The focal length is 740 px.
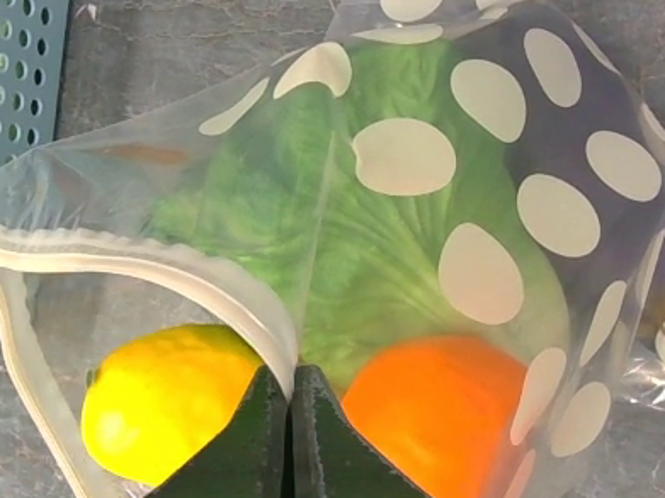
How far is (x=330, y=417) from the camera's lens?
112 millimetres

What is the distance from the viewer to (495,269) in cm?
20.3

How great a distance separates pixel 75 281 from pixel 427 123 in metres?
0.241

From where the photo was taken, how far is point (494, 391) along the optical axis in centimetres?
19.4

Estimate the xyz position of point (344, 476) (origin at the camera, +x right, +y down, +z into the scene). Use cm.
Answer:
(0.1, 2.8, 8.8)

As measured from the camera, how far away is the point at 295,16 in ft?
1.184

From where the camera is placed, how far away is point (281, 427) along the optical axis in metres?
0.108

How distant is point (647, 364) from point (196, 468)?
26.4 centimetres

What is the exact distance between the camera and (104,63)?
38.2 centimetres

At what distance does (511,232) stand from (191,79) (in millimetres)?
217

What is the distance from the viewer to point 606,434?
33.0 centimetres

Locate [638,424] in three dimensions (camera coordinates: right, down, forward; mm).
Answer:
(136, 78, 328)

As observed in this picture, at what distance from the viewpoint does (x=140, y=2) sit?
37.8 centimetres
